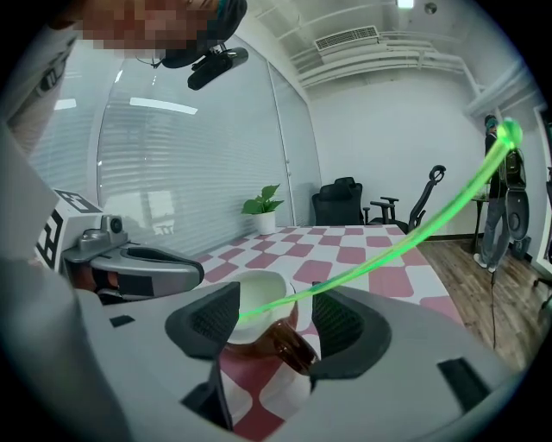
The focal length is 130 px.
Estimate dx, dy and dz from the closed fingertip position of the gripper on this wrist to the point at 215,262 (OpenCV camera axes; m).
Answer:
(-0.190, 0.094, 0.285)

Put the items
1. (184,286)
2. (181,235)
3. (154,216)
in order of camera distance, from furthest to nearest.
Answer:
1. (181,235)
2. (154,216)
3. (184,286)

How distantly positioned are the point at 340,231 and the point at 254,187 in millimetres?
504

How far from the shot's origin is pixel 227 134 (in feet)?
1.894

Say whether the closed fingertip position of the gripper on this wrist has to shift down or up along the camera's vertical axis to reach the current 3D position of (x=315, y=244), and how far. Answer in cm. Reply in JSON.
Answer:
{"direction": "down", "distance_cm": 3.6}

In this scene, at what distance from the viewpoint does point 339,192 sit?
123.1cm

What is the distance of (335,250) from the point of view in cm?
34.0

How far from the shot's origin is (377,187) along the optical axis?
1.609m

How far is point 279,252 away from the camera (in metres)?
0.396

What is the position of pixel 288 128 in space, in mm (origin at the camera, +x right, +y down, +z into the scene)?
(121, -841, 1103)

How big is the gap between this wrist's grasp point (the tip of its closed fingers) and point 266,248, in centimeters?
34.4

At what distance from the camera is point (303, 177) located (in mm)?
1276

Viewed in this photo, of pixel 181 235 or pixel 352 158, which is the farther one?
pixel 352 158

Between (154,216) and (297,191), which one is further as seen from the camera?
(297,191)

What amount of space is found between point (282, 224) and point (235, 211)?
1.330 ft

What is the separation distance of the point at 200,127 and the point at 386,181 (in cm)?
221.0

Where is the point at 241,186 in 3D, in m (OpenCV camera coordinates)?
(-0.178, -0.153, 0.651)

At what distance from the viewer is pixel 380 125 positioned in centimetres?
138.5

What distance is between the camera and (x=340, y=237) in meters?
0.415

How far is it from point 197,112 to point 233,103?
0.876 ft

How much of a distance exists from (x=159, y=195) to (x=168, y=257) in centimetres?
40.1

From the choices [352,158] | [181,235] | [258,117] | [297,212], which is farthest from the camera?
[352,158]

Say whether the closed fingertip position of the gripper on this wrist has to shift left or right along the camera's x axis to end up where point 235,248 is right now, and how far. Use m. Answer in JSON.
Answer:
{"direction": "left", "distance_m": 0.148}

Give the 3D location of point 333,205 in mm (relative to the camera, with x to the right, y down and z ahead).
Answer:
(598, -122, 1293)

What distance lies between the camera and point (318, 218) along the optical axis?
1359 millimetres

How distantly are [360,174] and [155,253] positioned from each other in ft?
7.209
